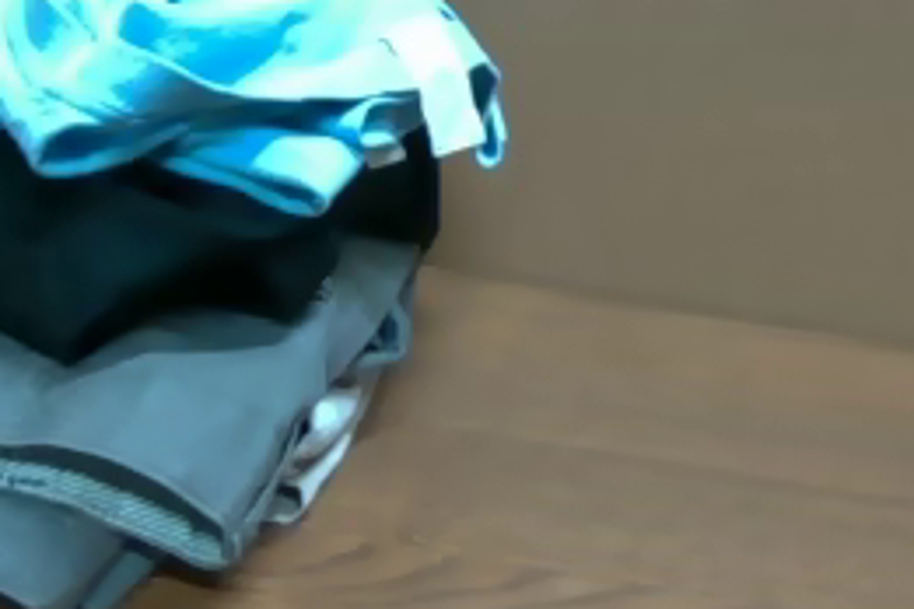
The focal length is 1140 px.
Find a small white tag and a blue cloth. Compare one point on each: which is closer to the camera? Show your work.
Small white tag: at (421, 43), depth ≈ 38.0 cm
Blue cloth: at (225, 47), depth ≈ 34.0 cm
Compare the depths: 34.0 < 38.0
Closer to the camera: blue cloth
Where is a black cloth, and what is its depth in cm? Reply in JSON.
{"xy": [71, 253], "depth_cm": 32.6}
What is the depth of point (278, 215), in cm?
34.4
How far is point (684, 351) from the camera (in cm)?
58.0
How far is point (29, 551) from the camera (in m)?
0.316
